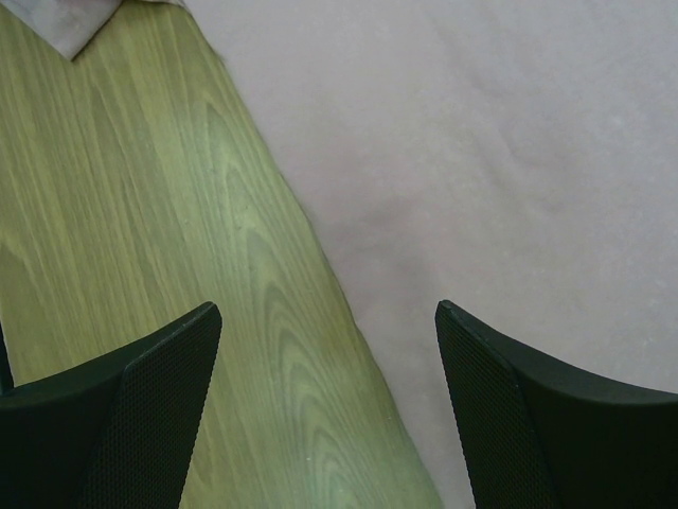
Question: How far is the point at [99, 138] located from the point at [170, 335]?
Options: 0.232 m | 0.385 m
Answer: 0.232 m

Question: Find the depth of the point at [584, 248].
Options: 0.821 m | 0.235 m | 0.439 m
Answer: 0.235 m

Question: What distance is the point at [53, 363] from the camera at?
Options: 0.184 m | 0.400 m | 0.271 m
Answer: 0.271 m

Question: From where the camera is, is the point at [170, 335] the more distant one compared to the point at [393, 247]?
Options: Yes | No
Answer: No

